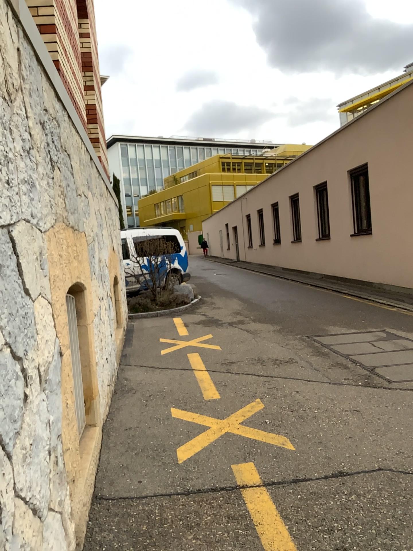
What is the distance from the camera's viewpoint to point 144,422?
12.0ft

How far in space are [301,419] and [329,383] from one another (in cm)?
94

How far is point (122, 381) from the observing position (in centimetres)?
474

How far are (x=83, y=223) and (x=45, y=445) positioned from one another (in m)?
2.03

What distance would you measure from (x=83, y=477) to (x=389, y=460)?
73.2 inches

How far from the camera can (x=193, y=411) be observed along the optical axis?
387 cm

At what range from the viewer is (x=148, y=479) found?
9.18ft

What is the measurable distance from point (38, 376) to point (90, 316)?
5.11ft

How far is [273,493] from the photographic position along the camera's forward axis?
259 cm

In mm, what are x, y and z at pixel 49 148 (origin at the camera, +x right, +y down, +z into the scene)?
(-768, -595, 2260)

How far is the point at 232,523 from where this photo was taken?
7.65 feet

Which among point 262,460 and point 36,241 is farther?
point 262,460

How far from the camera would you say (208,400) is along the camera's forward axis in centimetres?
411

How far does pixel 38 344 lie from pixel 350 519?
70.1 inches

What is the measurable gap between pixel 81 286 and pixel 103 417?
1.24 m

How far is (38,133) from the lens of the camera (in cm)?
205

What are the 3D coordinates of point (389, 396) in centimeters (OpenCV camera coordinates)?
(159, 110, 398)

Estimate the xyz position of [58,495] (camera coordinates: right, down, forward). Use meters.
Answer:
(-0.58, 0.89, 1.82)

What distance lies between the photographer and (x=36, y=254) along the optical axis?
1747 millimetres
